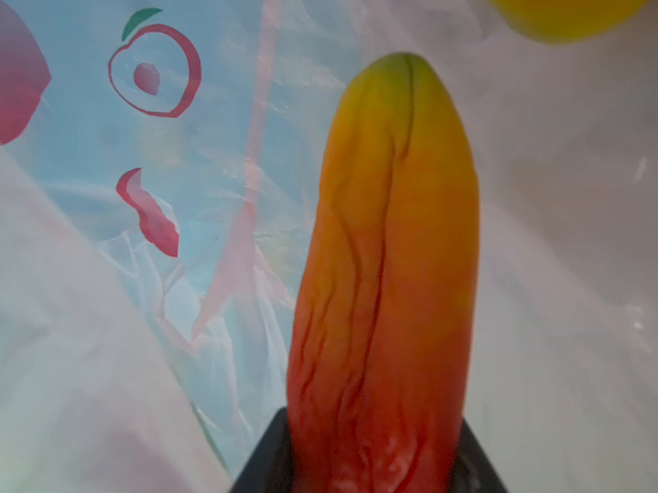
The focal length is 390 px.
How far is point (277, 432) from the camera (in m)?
0.078
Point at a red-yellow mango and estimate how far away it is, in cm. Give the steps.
Location: (388, 259)
Edges: (297, 300), (473, 322)
Size in the image = sqrt((473 - 297)^2 + (322 - 300)^2) = 177 px
Real size: about 3.6 cm
Depth = focal length * real size / size in the image = 390 * 3.6 / 177 = 7.9 cm
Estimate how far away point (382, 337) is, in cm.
7.5
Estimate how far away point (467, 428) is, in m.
0.079
